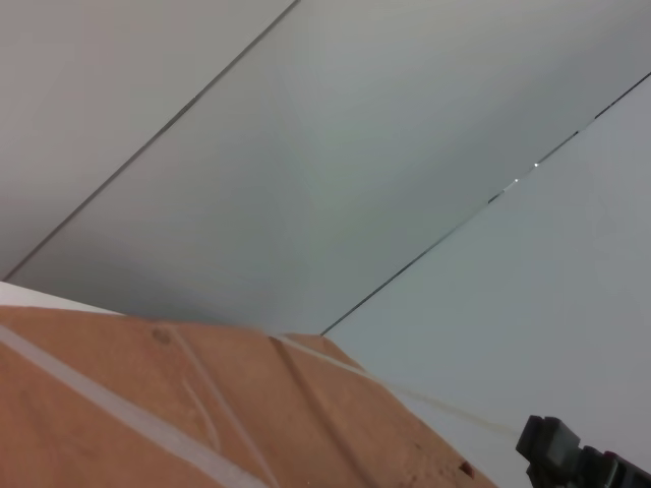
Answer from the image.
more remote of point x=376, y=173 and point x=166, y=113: point x=376, y=173
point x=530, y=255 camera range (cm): 72.7
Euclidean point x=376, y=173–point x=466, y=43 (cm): 16.3
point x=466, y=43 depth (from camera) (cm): 63.7
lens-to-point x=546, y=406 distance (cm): 68.5
